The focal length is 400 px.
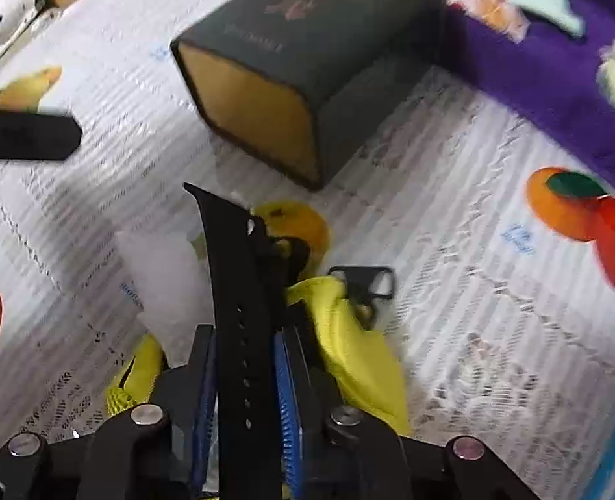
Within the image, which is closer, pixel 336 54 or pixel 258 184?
pixel 336 54

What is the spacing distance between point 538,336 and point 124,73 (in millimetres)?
285

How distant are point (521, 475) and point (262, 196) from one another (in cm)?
16.6

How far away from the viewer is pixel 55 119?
0.110 meters

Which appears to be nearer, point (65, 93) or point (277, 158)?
point (277, 158)

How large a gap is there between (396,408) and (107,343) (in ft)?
0.394

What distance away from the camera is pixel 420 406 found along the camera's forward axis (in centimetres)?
13.8

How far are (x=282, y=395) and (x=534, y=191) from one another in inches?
6.13

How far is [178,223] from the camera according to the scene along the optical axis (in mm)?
179

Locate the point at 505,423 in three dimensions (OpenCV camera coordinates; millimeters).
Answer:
(79, 66, 131)

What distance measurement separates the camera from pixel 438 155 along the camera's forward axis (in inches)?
7.26

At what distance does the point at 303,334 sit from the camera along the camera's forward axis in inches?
5.05

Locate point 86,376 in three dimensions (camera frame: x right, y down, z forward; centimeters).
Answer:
(-9.4, 5.6, 14.8)

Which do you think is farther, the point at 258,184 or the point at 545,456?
the point at 258,184

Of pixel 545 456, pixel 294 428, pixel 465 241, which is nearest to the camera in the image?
pixel 294 428

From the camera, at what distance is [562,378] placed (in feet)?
0.446

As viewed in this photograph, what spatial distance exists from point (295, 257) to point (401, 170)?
0.067 m

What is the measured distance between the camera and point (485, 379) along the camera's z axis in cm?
14.0

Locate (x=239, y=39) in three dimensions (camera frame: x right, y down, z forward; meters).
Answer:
(-0.024, -0.082, 0.140)

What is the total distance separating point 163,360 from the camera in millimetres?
132

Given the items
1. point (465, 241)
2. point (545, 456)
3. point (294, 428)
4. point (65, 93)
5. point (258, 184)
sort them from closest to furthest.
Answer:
point (294, 428)
point (545, 456)
point (465, 241)
point (258, 184)
point (65, 93)

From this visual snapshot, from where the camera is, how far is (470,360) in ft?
0.472

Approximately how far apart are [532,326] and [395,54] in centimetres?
12.8
